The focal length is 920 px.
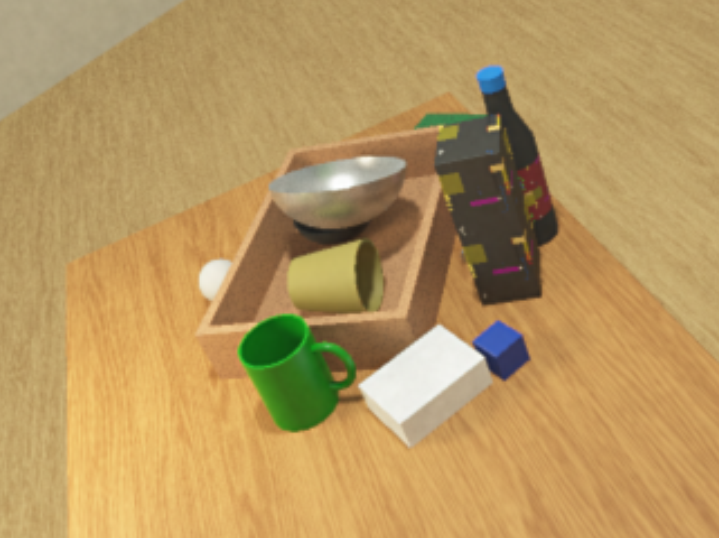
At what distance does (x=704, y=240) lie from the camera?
1.940m

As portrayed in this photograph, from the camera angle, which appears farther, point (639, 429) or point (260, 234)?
point (260, 234)

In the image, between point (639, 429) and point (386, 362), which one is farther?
point (386, 362)

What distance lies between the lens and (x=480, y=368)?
952 mm

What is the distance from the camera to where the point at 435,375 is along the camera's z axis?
3.124ft

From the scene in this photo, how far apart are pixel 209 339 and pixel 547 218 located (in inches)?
16.65

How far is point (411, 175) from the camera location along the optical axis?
1.315 metres

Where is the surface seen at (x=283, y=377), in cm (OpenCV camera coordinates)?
(-7.8, 11.1, 96.2)

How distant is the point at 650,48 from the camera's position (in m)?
2.617

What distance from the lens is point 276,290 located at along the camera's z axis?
121.8cm

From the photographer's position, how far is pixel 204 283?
3.965ft

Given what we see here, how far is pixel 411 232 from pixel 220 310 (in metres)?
0.275

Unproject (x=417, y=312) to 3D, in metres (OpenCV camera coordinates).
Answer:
(0.064, 0.047, 1.015)

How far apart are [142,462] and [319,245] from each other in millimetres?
372

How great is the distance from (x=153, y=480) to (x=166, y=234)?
0.494 meters

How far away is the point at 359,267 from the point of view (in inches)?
44.91
